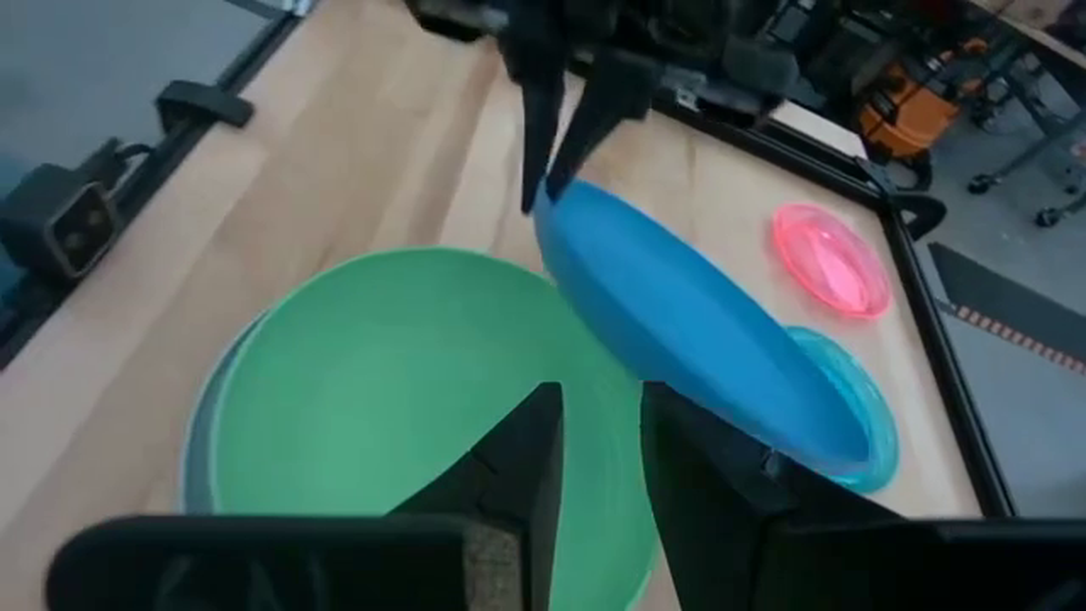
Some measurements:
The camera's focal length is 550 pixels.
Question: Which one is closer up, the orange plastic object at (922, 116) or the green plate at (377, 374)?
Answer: the green plate

